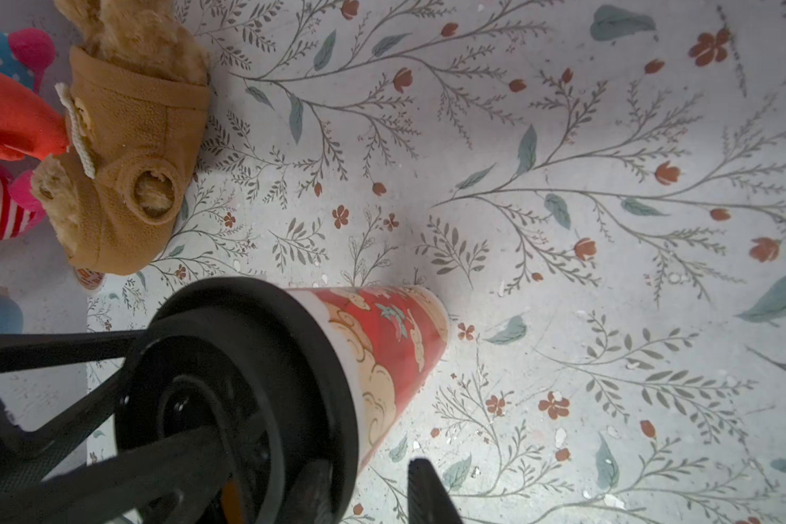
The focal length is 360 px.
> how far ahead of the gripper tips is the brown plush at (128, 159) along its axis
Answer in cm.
23.9 centimeters.
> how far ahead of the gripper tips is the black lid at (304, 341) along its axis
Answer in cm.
2.3 centimeters.
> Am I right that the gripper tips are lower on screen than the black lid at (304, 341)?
Yes.
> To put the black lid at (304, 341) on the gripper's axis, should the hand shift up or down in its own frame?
Up.
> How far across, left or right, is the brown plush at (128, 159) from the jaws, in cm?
Left 20.1 centimeters.
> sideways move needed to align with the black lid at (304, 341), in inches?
Left 0.8 inches.
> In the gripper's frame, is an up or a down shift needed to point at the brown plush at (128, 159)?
Up.
